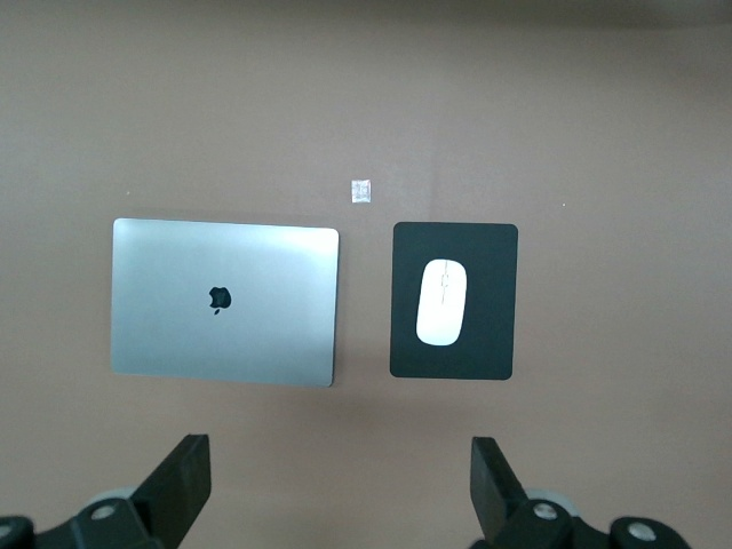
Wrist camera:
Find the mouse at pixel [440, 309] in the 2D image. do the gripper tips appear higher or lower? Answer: lower
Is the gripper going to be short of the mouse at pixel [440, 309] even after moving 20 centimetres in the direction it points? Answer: yes
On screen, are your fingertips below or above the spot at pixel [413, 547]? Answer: above
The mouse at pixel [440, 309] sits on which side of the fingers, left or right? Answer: right
